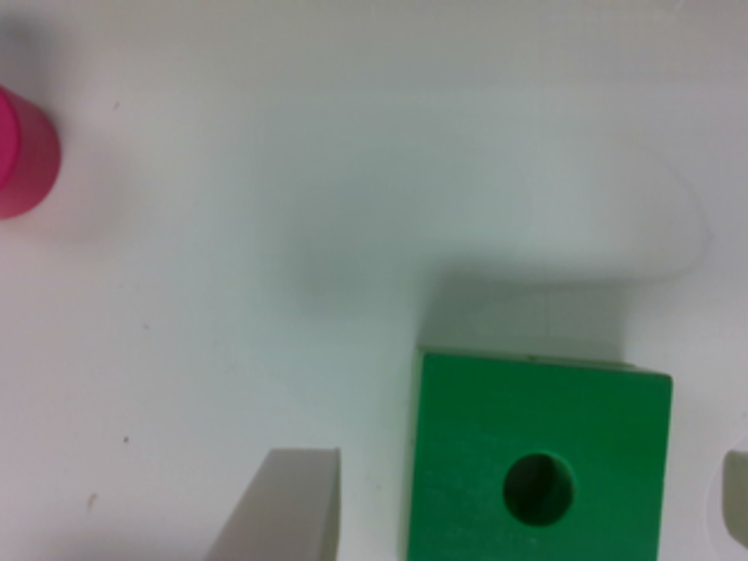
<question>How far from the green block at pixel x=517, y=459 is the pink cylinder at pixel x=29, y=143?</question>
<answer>14.4 centimetres</answer>
